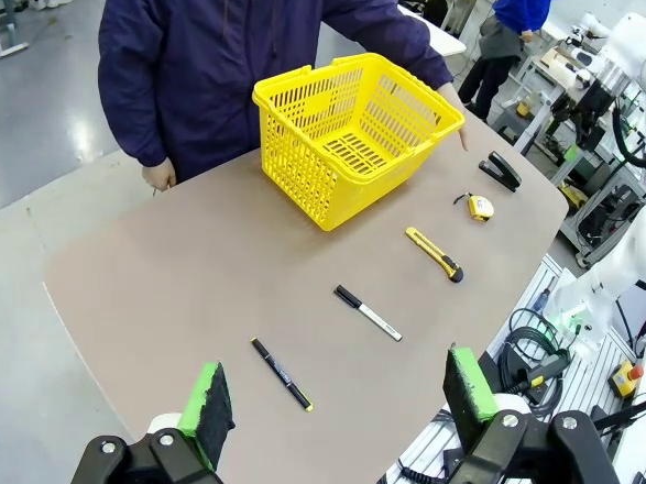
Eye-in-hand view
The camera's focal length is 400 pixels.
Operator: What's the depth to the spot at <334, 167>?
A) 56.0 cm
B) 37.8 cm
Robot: A
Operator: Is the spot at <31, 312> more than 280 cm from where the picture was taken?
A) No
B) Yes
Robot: A
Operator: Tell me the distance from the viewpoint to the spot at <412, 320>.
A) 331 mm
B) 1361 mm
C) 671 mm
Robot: C
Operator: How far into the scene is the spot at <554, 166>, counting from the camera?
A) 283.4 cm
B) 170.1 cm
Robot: A
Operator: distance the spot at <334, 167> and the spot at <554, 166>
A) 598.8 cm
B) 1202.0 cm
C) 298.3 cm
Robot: C
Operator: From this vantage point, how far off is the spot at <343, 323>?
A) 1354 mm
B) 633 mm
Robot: B
